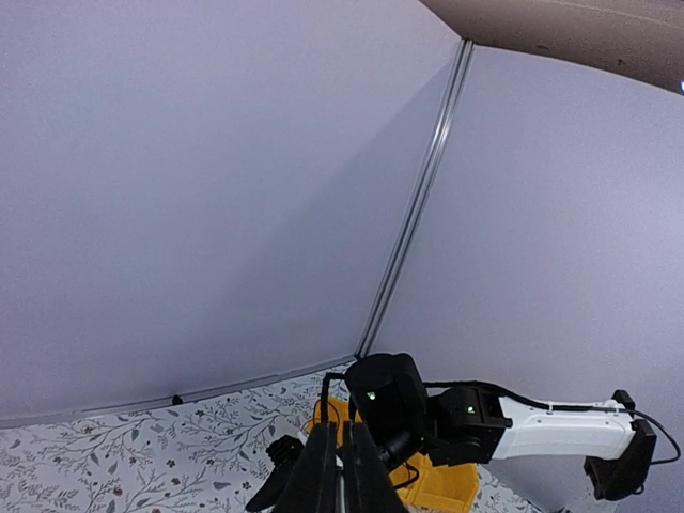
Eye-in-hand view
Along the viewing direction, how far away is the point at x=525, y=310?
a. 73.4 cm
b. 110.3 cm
a
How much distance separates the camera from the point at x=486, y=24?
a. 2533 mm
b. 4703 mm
a
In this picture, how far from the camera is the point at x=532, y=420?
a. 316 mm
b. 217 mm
a
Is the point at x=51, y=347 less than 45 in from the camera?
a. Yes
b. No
a
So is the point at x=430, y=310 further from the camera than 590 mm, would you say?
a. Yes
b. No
a
